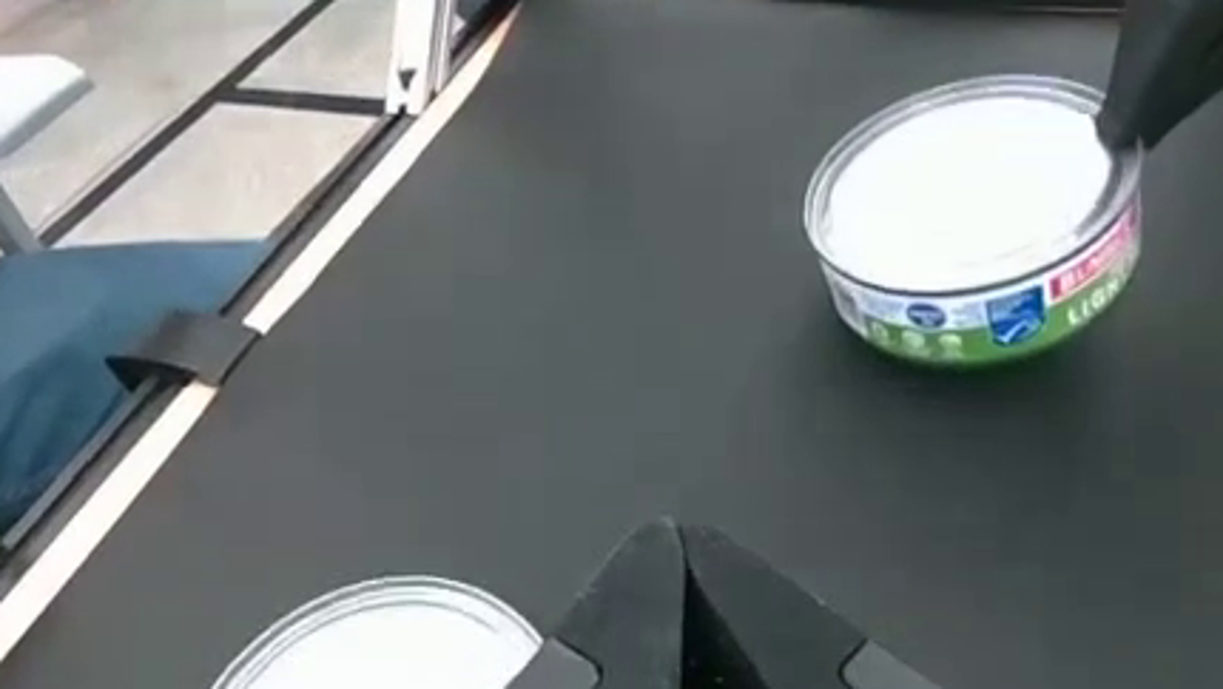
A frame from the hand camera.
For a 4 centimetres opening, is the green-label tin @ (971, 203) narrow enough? No.
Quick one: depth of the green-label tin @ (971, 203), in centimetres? 25.7 centimetres.
